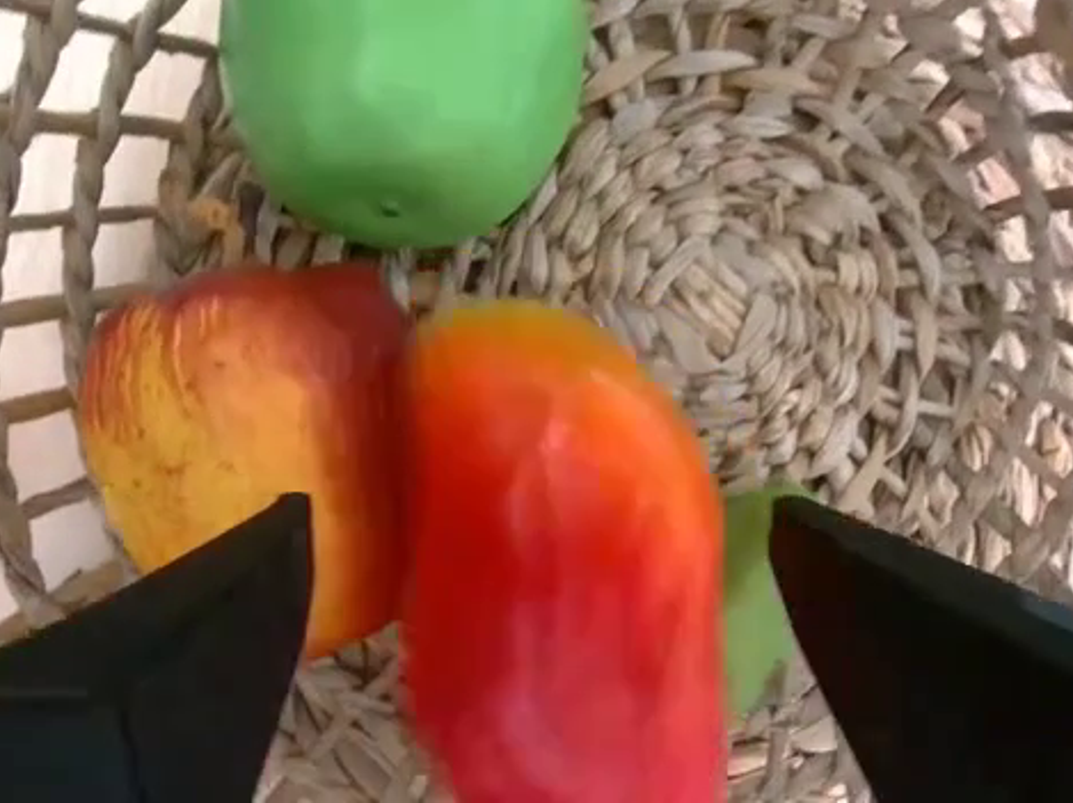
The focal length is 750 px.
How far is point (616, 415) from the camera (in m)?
0.11
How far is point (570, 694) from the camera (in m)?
0.11
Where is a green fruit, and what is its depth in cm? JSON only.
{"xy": [401, 78], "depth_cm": 13.8}
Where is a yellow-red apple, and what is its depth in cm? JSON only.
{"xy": [243, 376], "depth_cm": 13.0}
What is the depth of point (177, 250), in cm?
20.1
